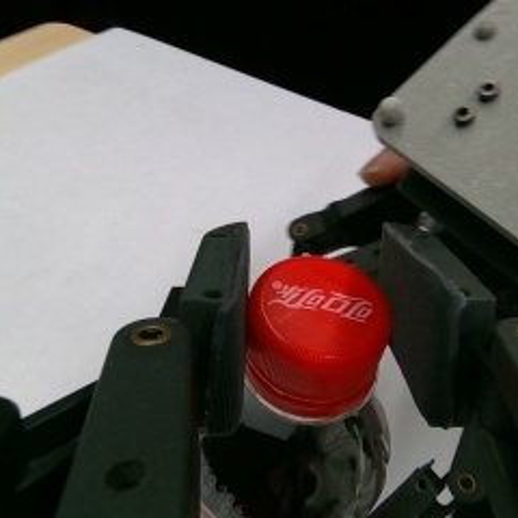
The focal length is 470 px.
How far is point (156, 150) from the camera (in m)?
0.421
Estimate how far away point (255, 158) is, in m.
0.437
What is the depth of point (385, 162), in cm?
16.3
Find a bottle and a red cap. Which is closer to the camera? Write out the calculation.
Bottle: pixel (301, 465), depth ~ 13.1 cm
Red cap: pixel (318, 318), depth ~ 9.5 cm
Depths: 9.5 < 13.1
Answer: red cap
